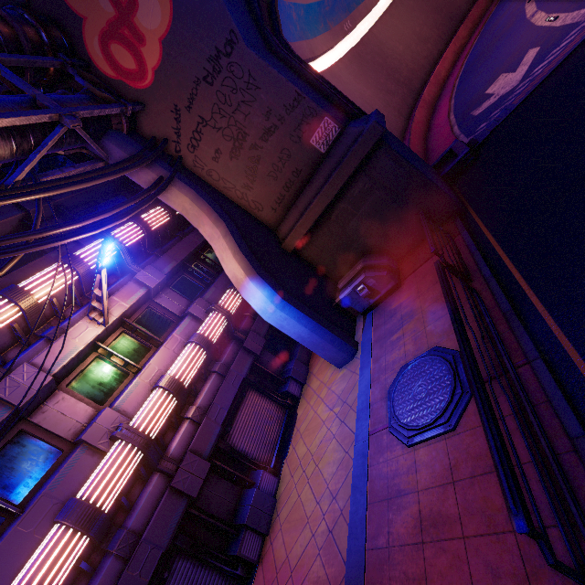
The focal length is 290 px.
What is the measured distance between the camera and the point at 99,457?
7.09 meters

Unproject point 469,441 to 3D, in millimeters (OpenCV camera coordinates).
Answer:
(2839, 2399, 4695)

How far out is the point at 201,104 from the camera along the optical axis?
9984mm

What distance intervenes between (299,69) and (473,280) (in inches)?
385

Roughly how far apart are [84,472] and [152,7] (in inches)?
508

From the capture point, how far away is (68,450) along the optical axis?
23.9 feet

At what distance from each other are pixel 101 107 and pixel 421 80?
25848mm

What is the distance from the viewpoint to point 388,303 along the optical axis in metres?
9.84

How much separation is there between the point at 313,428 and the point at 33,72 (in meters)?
14.2

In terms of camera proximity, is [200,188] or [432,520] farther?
[200,188]

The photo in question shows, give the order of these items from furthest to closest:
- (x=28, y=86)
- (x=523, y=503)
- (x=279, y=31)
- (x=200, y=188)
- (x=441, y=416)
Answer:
(x=279, y=31)
(x=200, y=188)
(x=28, y=86)
(x=441, y=416)
(x=523, y=503)

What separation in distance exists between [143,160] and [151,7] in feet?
14.5

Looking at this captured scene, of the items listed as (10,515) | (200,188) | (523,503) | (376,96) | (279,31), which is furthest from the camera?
(376,96)

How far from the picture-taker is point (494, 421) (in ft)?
10.8

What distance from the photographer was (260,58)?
8.87 m

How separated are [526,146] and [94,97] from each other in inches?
531

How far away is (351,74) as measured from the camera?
64.4 feet

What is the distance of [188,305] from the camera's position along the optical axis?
464 inches

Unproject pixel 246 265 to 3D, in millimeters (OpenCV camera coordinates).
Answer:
(-1489, -870, 9438)

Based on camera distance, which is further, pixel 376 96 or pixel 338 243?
pixel 376 96

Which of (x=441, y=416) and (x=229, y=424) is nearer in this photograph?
(x=441, y=416)

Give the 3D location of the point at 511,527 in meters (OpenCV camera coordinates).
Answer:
(2.70, 2.91, 3.61)

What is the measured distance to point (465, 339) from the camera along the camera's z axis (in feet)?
14.2
